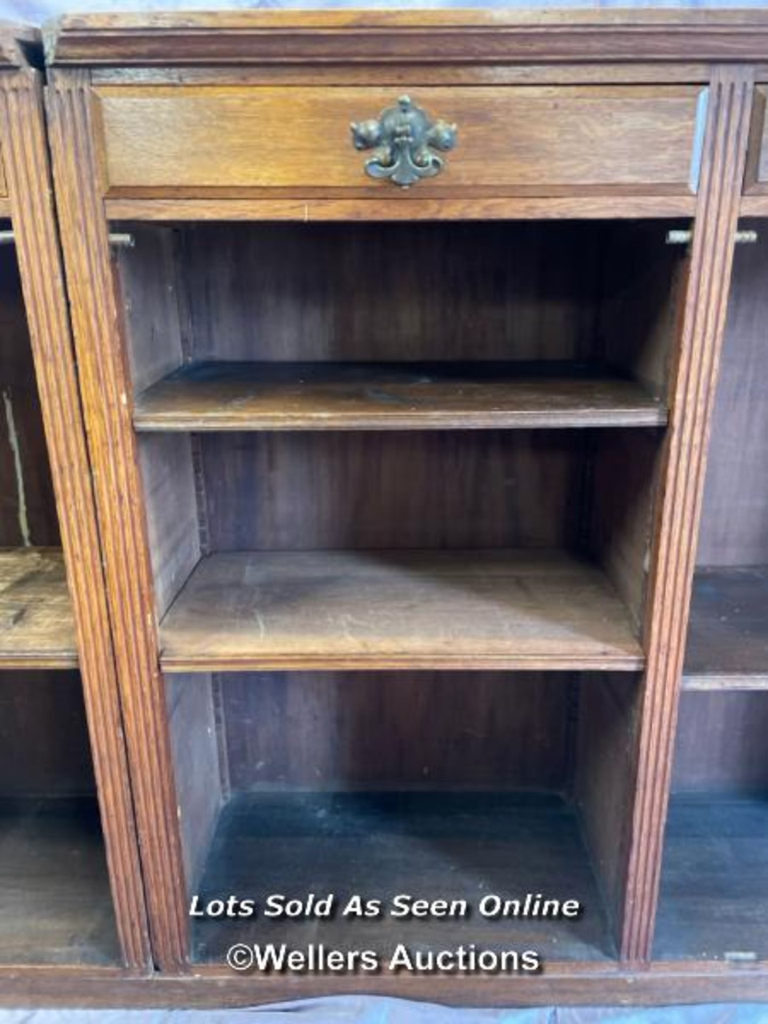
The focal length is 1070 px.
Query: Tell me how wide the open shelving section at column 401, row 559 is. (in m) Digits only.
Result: 0.554
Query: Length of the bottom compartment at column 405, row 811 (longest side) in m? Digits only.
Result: 0.550
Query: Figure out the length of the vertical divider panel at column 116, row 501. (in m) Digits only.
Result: 0.827
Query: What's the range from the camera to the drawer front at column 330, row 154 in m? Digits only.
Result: 0.897
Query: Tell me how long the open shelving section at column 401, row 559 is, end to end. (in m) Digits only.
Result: 0.808
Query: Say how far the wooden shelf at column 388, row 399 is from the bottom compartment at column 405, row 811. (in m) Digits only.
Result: 0.596
